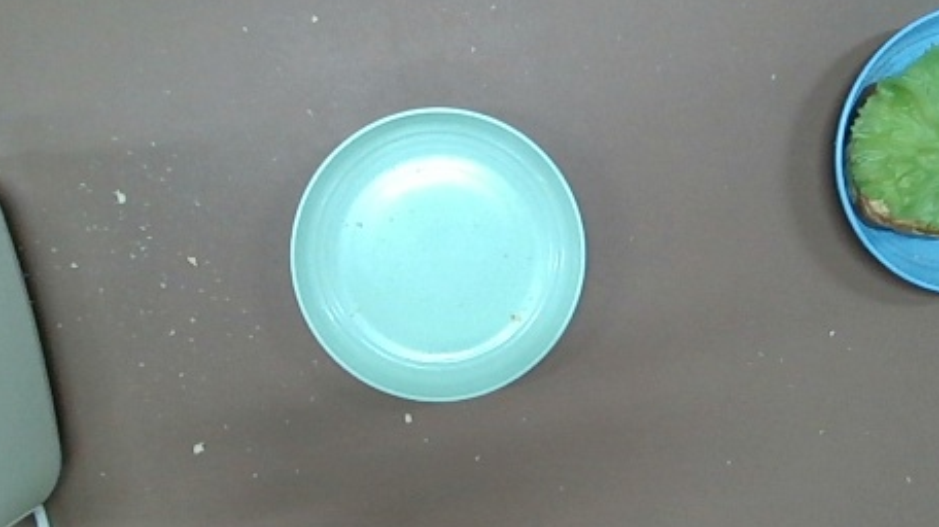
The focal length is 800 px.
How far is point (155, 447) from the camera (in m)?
0.569
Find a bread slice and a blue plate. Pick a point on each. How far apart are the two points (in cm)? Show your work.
Bread slice: pixel (874, 211), depth ~ 54.3 cm
Blue plate: pixel (437, 241), depth ~ 55.5 cm
Difference in the image plane ~ 30.0 cm
Depth difference = 55.5 - 54.3 = 1.2 cm
Distance = sqrt(difference in the image plane**2 + depth difference**2) = sqrt(30.0**2 + 1.2**2) = 30.0 cm
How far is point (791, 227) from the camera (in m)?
0.568
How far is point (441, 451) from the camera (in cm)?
57.6
